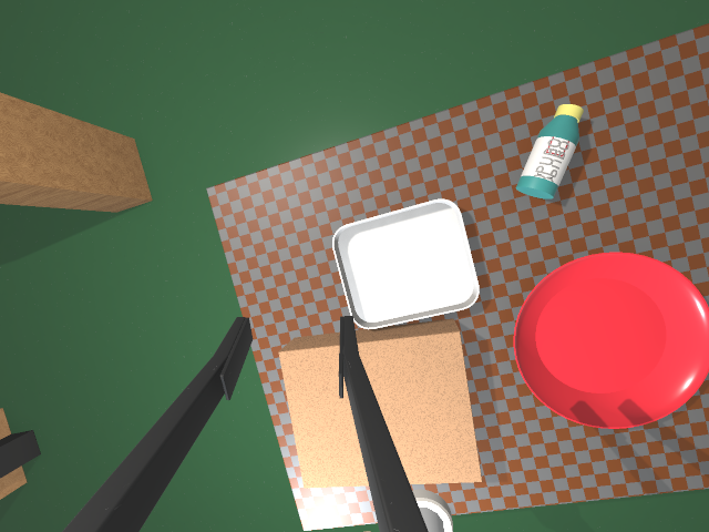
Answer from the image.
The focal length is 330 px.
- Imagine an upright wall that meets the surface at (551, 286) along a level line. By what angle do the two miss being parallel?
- 58°.
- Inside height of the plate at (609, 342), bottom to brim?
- 26 millimeters.
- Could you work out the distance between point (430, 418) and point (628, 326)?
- 303 millimeters.
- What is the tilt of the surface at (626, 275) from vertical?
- 62°.
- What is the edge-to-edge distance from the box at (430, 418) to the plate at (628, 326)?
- 72 millimeters.
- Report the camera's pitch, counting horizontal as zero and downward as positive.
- 79°.
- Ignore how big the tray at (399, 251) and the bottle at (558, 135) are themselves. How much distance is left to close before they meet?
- 81 millimeters.
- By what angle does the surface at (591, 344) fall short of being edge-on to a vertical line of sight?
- 90°.
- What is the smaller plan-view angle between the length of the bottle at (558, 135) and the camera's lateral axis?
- 70°.
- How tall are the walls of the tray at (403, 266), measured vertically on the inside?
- 30 millimeters.
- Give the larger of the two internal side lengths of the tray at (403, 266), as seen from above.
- 183 millimeters.
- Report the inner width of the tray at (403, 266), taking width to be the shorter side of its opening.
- 155 millimeters.
